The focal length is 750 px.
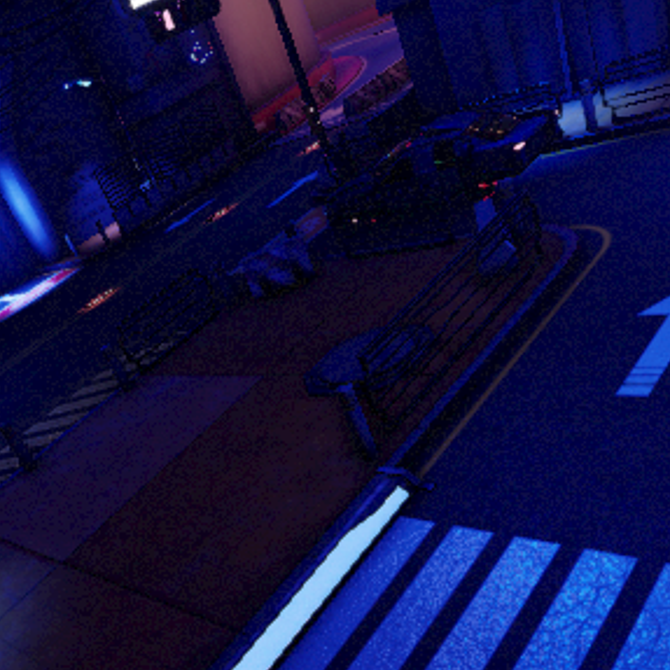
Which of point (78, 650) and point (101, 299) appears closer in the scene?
point (78, 650)

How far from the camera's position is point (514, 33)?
2214cm

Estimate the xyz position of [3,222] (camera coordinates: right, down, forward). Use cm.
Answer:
(-1514, -503, 3297)

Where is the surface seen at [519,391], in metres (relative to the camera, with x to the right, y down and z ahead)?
(2.33, 0.83, 10.44)

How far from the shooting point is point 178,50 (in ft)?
116

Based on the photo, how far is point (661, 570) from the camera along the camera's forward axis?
6989 millimetres

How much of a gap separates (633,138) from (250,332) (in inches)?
354

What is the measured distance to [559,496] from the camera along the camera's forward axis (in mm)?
8306

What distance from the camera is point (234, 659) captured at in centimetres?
723

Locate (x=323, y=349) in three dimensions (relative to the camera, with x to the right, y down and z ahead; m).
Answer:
(-0.29, 0.33, 13.46)

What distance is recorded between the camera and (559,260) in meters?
13.2

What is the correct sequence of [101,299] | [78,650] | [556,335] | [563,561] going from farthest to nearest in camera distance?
[101,299] > [556,335] > [78,650] > [563,561]

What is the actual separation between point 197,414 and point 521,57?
14.5 meters

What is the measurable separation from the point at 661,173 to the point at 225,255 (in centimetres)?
1163

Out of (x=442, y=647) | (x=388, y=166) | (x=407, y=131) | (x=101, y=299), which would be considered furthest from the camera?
(x=407, y=131)

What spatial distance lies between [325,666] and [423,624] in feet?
3.41

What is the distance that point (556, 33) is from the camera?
70.7 feet

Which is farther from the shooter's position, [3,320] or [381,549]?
[3,320]

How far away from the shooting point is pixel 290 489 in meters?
9.77

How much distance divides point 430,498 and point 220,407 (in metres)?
5.00

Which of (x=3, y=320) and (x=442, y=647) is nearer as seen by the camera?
(x=442, y=647)

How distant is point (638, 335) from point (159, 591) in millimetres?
7019

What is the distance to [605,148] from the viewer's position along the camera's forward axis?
58.9ft
